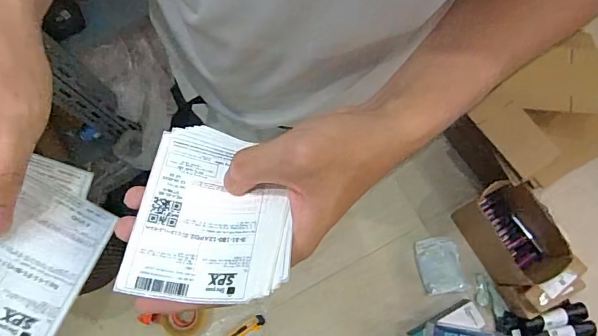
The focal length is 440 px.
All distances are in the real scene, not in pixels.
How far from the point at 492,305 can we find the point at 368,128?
1.330m

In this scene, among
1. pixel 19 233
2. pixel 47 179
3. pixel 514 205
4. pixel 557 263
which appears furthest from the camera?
pixel 514 205

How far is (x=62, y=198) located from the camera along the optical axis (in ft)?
0.930

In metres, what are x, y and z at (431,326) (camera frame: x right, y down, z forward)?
(0.380, 0.455, 1.272)

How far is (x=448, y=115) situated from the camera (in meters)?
0.286

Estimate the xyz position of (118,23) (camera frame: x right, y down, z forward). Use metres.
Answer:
(-0.472, -0.377, 1.157)

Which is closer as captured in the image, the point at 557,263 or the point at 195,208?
the point at 195,208

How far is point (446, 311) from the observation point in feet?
4.529

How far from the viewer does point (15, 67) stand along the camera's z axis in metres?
0.246

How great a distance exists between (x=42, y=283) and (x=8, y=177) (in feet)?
0.199

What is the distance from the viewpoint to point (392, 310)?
1.410 meters

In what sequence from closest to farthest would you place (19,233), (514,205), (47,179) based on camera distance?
(19,233) → (47,179) → (514,205)

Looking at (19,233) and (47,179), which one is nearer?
(19,233)

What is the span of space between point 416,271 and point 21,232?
133.1 centimetres

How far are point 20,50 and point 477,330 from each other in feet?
4.673

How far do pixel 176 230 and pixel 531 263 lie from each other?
4.195ft

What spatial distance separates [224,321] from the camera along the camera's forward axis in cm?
143.1

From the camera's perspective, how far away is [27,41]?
0.258m

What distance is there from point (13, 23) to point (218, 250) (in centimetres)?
17.7

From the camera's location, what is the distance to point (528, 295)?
1.253m

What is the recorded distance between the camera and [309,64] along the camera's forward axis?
36.7cm

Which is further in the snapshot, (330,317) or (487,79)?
(330,317)

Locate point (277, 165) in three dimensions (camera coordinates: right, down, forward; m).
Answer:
(-0.012, -0.001, 0.246)
